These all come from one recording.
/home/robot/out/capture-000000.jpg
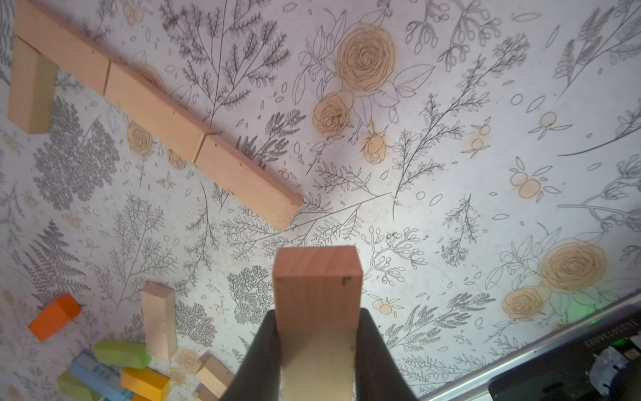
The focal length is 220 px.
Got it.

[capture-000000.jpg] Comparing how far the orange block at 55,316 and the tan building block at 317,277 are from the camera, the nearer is the tan building block.
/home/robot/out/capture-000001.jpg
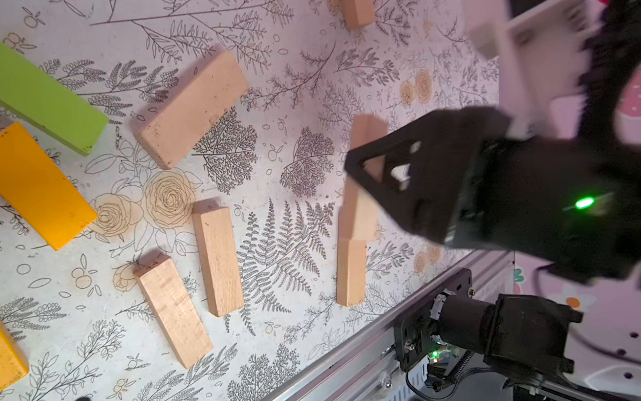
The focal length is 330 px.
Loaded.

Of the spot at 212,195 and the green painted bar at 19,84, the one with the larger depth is the spot at 212,195.
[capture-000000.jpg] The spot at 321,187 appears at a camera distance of 0.186 m.
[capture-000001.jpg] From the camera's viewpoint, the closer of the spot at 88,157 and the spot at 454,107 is the spot at 88,157.
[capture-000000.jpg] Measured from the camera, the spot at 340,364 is 0.093 m away.
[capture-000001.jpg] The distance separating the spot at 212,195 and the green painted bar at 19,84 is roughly 0.130 m.
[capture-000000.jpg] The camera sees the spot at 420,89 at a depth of 0.152 m.
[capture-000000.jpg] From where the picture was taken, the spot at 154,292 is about 0.244 m away.
